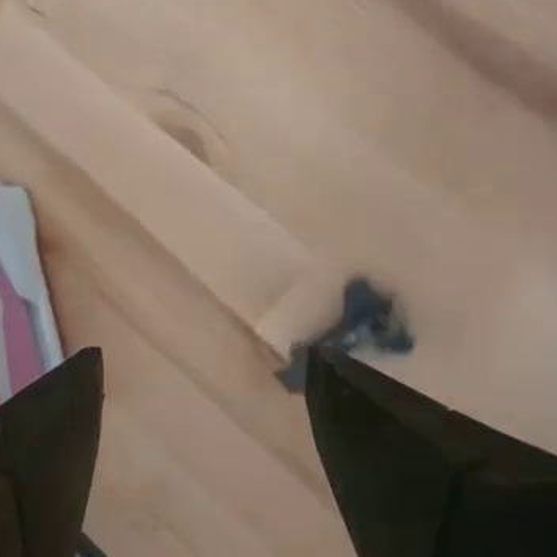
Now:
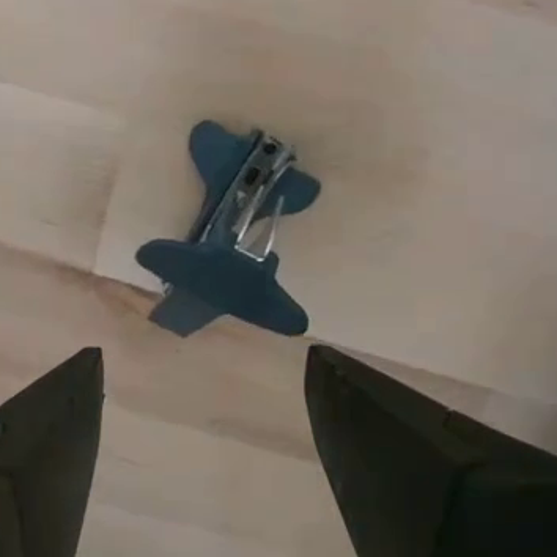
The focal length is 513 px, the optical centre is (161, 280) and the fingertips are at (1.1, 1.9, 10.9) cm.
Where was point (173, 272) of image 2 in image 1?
[301, 355]
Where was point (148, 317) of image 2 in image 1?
[273, 372]
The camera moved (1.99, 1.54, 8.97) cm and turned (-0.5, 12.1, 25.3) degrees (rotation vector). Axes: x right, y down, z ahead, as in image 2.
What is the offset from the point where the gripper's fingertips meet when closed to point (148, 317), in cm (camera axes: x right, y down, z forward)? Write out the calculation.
Same point in image 1: (273, 372)
Lens distortion: small
Corrected for the turn = (273, 372) rotated by (0.5, -12.1, -25.3) degrees = (193, 333)
Shift in x = 193 − 148 = 45 px
Pixels from centre = 193 − 161 = 32 px
Depth = (focal length × move right − pixels from centre × move ahead) / shift = (513 × 1.99 − 32 × 8.97) / 45 = (1020.87 − 287.04) / 45 = 733.83 / 45 = 16.3 cm
Right of the camera = (x − centre x) × depth / focal length = (148 − 161) × 16.3 / 513 = -0.4 cm
Down from the camera = (y − centre y) × depth / focal length = (317 − 280) × 16.3 / 513 = 1.2 cm
Offset = (right, down, depth) − fingertips = (-0.4, 1.2, 16.3) − (1.1, 1.9, 10.9) = (-1.5, -0.7, 5.4) cm
Between the fingers? no
